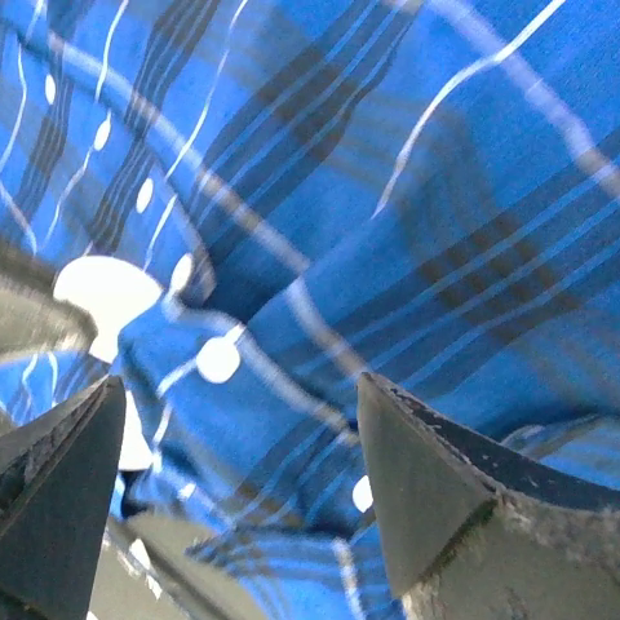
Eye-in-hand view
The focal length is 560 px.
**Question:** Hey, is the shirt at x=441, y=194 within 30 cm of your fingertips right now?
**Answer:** yes

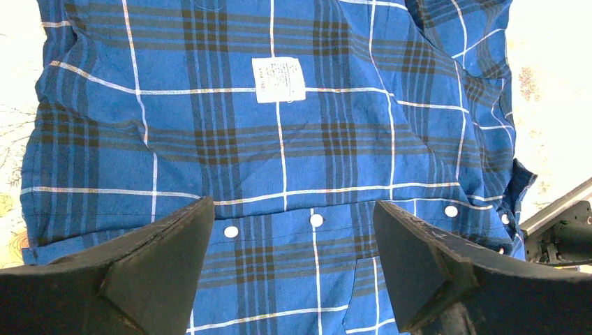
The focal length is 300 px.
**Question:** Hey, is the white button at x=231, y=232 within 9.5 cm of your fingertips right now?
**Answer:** no

